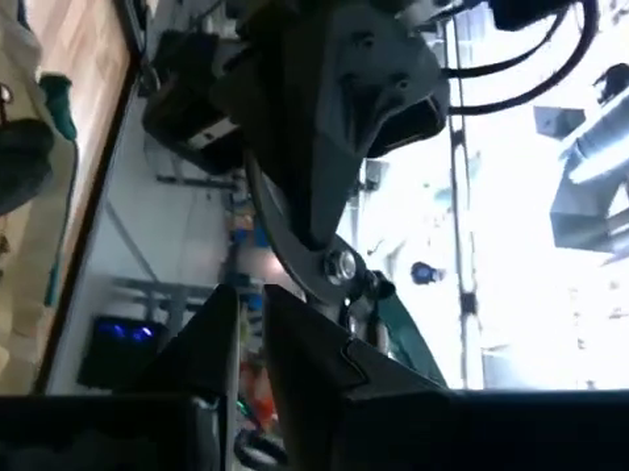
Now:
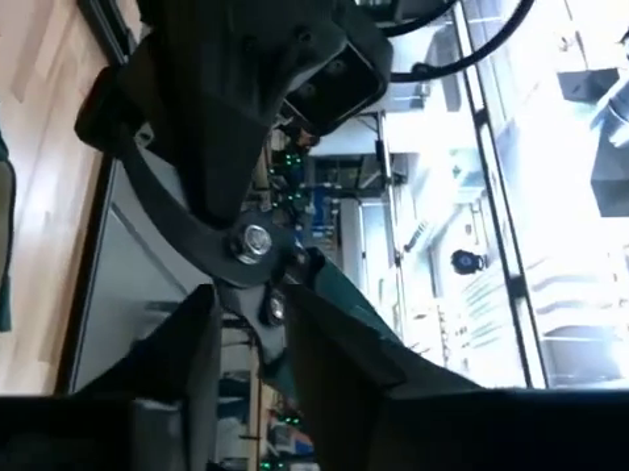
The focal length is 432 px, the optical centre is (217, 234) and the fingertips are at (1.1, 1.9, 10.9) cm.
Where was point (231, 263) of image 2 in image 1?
[322, 282]
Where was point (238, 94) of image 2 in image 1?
[340, 130]
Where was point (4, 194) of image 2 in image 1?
[67, 174]
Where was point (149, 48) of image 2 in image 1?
[255, 70]
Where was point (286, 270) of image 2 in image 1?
[362, 293]
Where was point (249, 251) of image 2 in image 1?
[339, 274]
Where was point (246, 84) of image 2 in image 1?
[346, 121]
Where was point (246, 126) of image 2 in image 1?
[341, 159]
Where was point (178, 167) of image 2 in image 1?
[285, 191]
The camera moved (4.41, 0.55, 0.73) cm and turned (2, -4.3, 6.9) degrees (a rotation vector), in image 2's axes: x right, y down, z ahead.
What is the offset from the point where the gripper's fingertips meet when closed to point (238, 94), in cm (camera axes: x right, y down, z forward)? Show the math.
Same point in image 1: (340, 130)
Lens distortion: small
With the camera's turn undone = (340, 130) rotated by (-2, 4.3, -6.9) degrees = (362, 127)
Parallax in x = 362 − 238 = 124 px
Pixels from centre = 362 − 217 = 145 px
Depth = (focal length × move right − pixels from centre × move ahead) / parallax = (432 × 4.41 − 145 × 0.73) / 124 = (1905.12 − 105.85) / 124 = 1799.27 / 124 = 14.5 cm
Right of the camera = (x − centre x) × depth / focal length = (238 − 217) × 14.5 / 432 = 0.7 cm
Down from the camera = (y − centre y) × depth / focal length = (94 − 234) × 14.5 / 432 = -4.7 cm
From the fingertips = (right, down, depth) − fingertips = (0.7, -4.7, 14.5) − (1.1, 1.9, 10.9) = (-0.4, -6.6, 3.6) cm
If I closed now, would that point be between the fingertips? no
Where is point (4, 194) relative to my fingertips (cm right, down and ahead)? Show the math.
Same point in image 1: (67, 174)
Lens distortion: small
With the camera's turn undone = (67, 174) rotated by (-2, 4.3, -6.9) degrees = (98, 206)
Parallax in x = 98 − 4 = 94 px
Pixels from centre = 98 − 217 = -119 px
Depth = (focal length × move right − pixels from centre × move ahead) / parallax = (432 × 4.41 − (-119) × 0.73) / 94 = (1905.12 − (-86.87)) / 94 = 1991.99 / 94 = 21.2 cm
Right of the camera = (x − centre x) × depth / focal length = (4 − 217) × 21.2 / 432 = -10.5 cm
Down from the camera = (y − centre y) × depth / focal length = (194 − 234) × 21.2 / 432 = -2.0 cm
From the fingertips = (right, down, depth) − fingertips = (-10.5, -2.0, 21.2) − (1.1, 1.9, 10.9) = (-11.6, -3.9, 10.3) cm
If I closed now, would that point be between the fingertips? no
